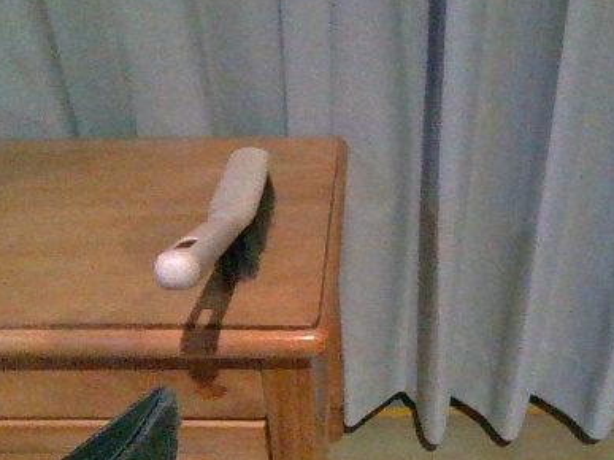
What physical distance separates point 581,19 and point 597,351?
1.672ft

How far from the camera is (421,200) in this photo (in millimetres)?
860

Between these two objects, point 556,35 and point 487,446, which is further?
point 487,446

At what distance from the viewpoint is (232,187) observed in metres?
0.502

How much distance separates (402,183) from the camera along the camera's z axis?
854mm

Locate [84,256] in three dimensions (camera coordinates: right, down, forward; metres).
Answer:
(-0.190, 0.024, 0.569)

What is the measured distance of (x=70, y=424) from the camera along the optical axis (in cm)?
53.1

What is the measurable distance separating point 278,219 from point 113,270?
0.509 ft

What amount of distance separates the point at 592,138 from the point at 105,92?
0.620 metres

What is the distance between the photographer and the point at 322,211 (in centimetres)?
62.1

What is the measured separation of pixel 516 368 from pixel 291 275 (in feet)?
1.718

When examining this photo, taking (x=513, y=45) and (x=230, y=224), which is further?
(x=513, y=45)

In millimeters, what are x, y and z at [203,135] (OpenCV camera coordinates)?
(-130, -120, 841)

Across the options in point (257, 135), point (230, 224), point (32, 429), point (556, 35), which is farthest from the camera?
point (257, 135)

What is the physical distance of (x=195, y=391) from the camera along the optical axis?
0.504 m

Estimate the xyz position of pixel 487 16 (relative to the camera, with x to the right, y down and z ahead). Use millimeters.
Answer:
(207, -244, 717)

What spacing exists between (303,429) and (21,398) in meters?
0.225

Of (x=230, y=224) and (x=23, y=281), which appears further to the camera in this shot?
(x=23, y=281)

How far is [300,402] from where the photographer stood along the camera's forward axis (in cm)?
49.2

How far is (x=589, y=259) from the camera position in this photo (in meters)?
0.865

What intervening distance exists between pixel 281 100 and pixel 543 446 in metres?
0.684

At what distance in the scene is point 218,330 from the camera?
46.6cm

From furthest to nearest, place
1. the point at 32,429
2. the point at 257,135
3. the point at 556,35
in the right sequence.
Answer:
1. the point at 257,135
2. the point at 556,35
3. the point at 32,429
